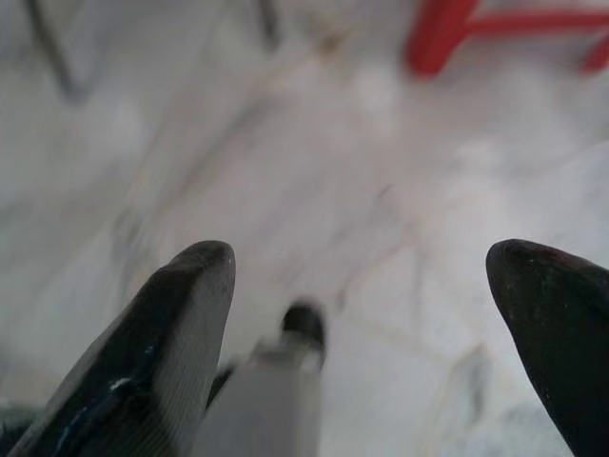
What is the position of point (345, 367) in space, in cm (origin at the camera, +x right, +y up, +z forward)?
(7.7, -23.6, 62.4)

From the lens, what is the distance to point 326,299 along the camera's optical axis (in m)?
0.65

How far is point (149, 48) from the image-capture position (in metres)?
0.83

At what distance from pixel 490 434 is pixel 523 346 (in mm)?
626

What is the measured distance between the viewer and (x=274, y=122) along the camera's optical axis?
758 mm

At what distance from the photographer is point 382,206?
26.29 inches

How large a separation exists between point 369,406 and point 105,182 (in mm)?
638

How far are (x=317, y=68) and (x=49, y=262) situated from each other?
0.66 meters

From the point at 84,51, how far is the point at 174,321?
96.8 cm

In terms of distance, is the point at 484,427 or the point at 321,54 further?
the point at 321,54

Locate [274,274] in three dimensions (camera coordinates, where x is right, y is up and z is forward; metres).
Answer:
(-0.042, -0.088, 0.660)

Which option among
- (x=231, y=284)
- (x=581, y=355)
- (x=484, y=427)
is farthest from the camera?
(x=484, y=427)

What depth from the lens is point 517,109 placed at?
0.83 m

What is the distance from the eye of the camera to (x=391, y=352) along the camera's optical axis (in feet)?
2.04

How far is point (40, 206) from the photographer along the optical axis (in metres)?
0.78

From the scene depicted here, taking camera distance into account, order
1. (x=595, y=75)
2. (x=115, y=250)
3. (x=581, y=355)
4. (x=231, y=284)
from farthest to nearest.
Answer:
(x=595, y=75), (x=115, y=250), (x=231, y=284), (x=581, y=355)

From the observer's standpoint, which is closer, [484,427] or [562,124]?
[484,427]

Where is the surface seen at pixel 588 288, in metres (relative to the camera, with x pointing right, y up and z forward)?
(0.051, -0.011, 0.067)

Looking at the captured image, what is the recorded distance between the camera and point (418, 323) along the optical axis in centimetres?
62.5

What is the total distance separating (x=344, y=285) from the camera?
0.65m

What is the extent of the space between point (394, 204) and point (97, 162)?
1.936ft

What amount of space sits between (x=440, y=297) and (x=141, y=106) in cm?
69.2
